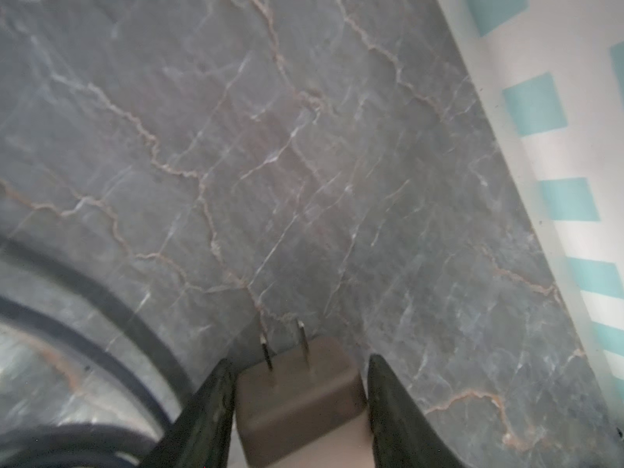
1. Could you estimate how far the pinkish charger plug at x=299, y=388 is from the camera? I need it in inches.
around 3.3 in
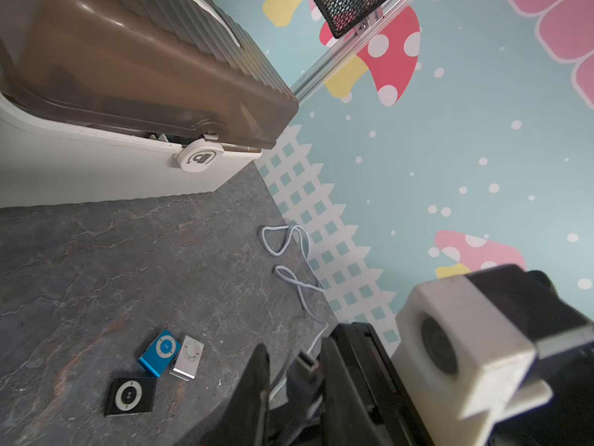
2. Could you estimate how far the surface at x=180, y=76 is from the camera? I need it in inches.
around 8.3 in
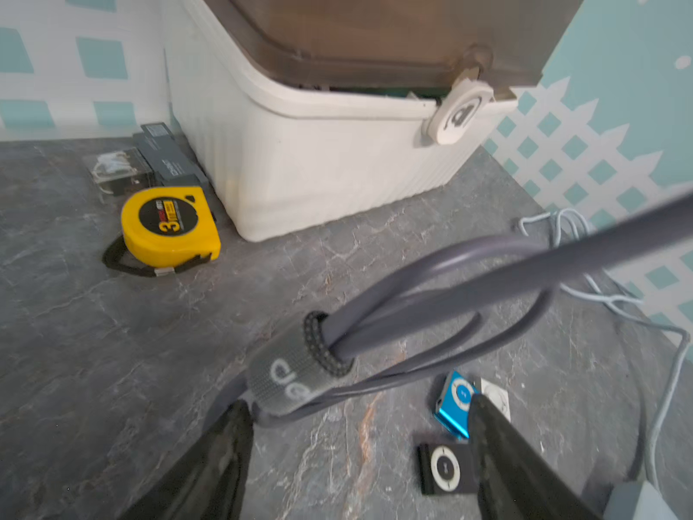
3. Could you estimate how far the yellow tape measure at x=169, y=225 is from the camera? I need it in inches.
around 7.9 in
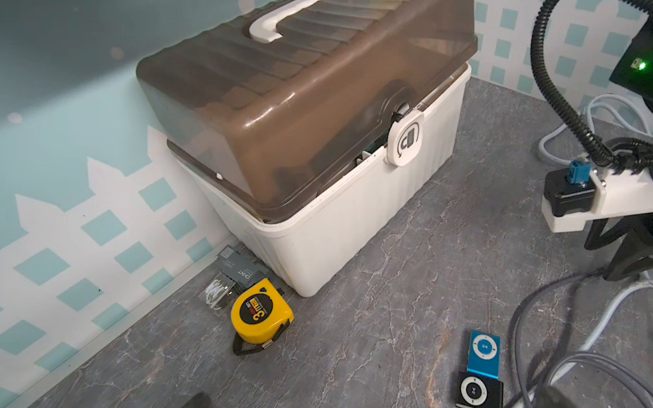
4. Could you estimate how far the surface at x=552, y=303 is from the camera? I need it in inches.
around 12.6 in
